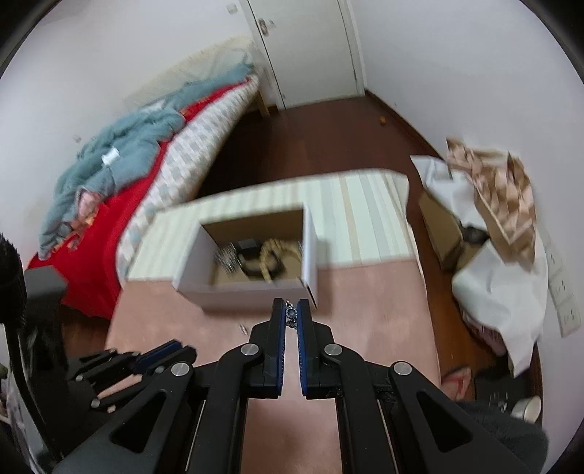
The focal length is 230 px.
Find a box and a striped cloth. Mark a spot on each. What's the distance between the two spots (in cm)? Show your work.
Box: at (201, 280), depth ≈ 33.1 cm
Striped cloth: at (357, 209), depth ≈ 36.8 cm
Offset across the image ≈ 27.9 cm
Depth offset = 36.8 − 33.1 = 3.7 cm
Total distance = √(offset across the image² + depth offset²) = √(27.9² + 3.7²) = 28.1 cm
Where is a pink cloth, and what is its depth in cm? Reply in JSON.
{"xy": [374, 308], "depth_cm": 26.4}
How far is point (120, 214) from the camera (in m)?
0.49
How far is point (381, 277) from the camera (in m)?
0.29
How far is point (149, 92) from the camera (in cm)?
162.1
